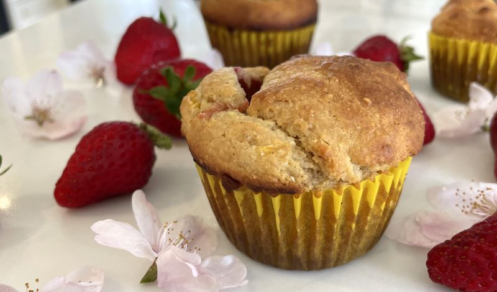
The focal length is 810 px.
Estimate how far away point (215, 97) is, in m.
0.248
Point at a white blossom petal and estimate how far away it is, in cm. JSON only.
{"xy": [427, 228], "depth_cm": 25.7}
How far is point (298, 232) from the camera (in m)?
0.240
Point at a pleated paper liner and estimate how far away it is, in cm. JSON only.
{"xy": [307, 220], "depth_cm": 23.9}
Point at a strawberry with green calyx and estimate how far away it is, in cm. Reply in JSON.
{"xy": [109, 163], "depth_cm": 26.6}
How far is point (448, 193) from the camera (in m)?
0.266
